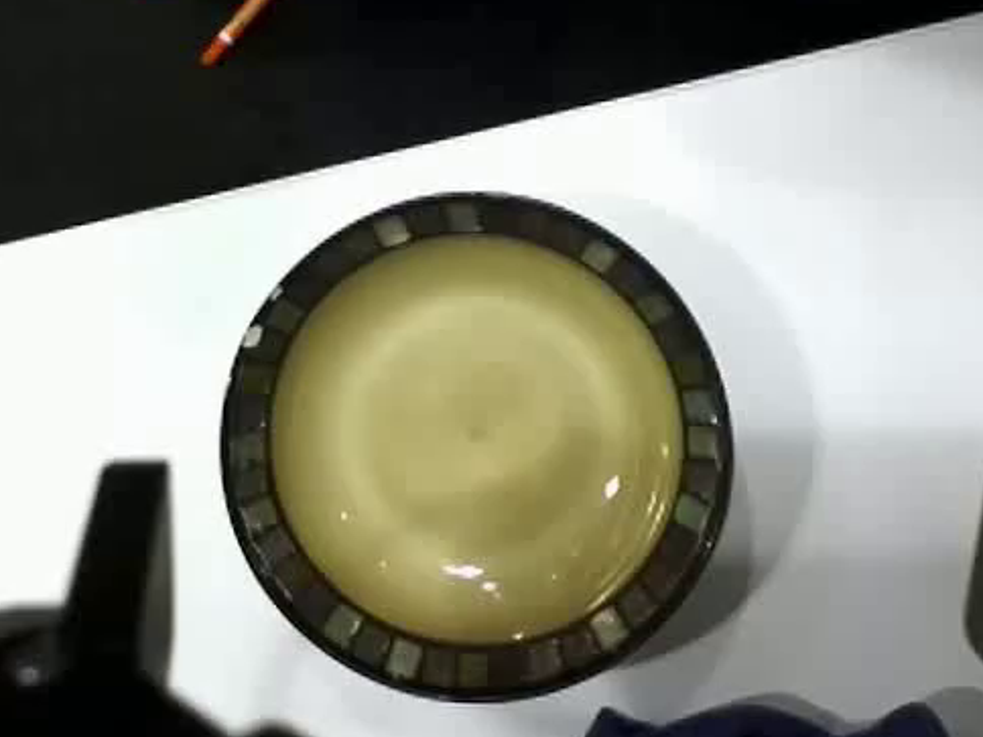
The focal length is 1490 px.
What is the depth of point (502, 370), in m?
0.631
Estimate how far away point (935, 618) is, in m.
0.625
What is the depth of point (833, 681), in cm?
63.3
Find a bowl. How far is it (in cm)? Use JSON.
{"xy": [478, 437], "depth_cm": 63.5}
